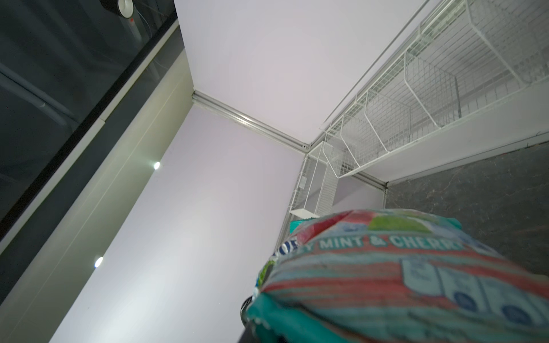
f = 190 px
Of pixel (328, 176) and pixel (325, 17), which sits deeper in the scene? pixel (328, 176)
how far away is pixel (455, 49) from the camera in this shot about 37.4 centimetres
Is the gap between the camera and pixel (108, 295) smaller than 100 centimetres? yes
What's the range from the camera to pixel (455, 175)? about 59.5 centimetres
Next, the distance between pixel (108, 295) and pixel (455, 175). about 113.1 centimetres
Is distance camera to pixel (177, 205) smaller than 170 centimetres? yes
please estimate depth for pixel (172, 203) about 70.5 centimetres
So how far is pixel (455, 49) from pixel (172, 203)? about 87.2 centimetres
